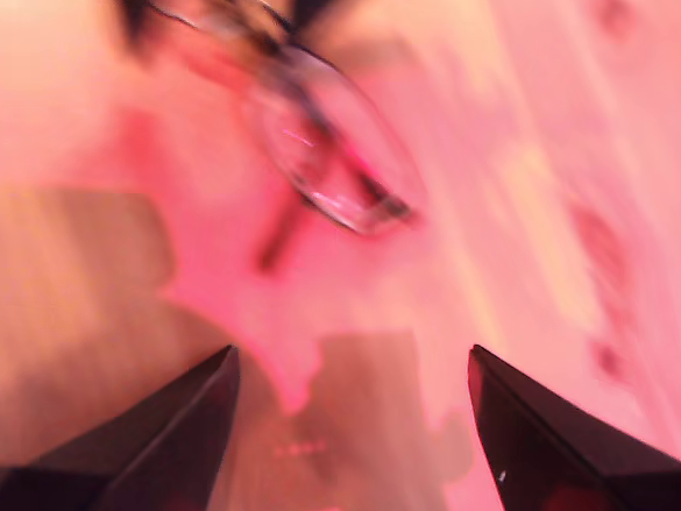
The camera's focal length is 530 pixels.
In this photo, of point (582, 100) and point (66, 76), the more distant one is point (582, 100).
From where the picture was taken, point (317, 78) is about 163 millimetres away.
Point (328, 108) has a depth from the camera of 163 millimetres.
Measured point to point, point (346, 50) and point (582, 100) are 104 millimetres apart.
